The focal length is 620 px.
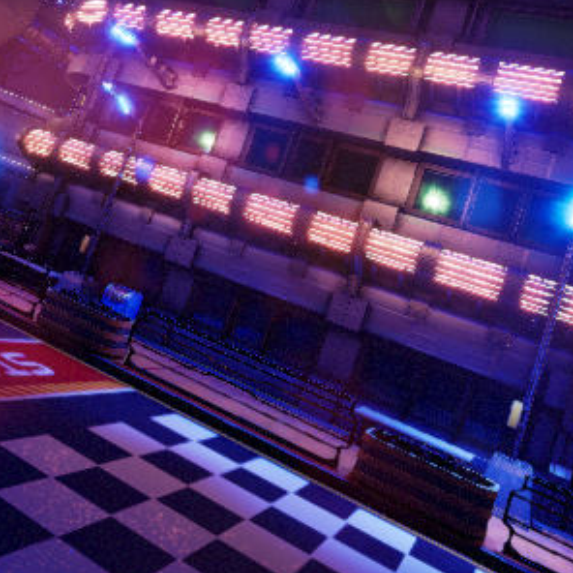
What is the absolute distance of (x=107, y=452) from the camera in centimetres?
894

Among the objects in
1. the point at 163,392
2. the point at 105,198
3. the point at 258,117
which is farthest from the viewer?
the point at 105,198

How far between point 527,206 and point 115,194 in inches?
428

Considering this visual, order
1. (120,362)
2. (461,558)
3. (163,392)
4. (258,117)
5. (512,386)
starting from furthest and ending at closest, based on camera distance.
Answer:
(258,117) > (512,386) > (120,362) > (163,392) > (461,558)

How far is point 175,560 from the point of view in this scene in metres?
6.85

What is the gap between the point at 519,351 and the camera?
47.7ft

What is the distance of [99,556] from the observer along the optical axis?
20.8 ft

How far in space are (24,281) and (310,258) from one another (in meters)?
9.24

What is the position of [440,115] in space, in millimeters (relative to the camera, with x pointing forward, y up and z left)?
(15529, 4421, -3882)

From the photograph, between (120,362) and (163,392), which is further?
(120,362)

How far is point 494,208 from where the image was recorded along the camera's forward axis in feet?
51.3

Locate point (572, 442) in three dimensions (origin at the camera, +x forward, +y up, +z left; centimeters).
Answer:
(1397, -301, -579)

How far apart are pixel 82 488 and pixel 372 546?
4.20 m

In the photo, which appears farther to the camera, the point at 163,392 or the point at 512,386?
the point at 512,386

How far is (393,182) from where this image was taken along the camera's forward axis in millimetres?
16177

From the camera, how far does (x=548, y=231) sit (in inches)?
599

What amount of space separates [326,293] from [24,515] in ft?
34.4

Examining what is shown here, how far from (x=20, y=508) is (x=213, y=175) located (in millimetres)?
12017

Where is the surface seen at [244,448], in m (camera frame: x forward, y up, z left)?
(11.70, -2.76, 0.79)

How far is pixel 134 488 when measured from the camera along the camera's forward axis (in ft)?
26.7

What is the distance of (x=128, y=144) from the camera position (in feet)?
60.7

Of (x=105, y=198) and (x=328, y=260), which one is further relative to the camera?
(x=105, y=198)

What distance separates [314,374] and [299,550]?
8035mm
